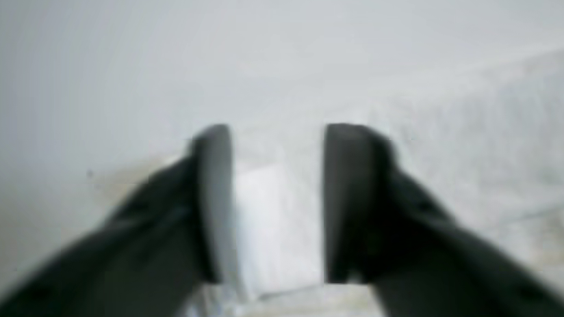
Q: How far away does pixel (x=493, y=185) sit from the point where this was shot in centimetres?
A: about 17.5cm
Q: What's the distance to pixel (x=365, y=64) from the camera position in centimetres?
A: about 19.4cm
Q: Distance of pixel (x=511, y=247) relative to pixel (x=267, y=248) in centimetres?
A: about 11.5cm
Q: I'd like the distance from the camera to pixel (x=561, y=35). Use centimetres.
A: about 18.5cm
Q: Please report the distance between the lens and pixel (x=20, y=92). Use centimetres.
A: about 22.1cm
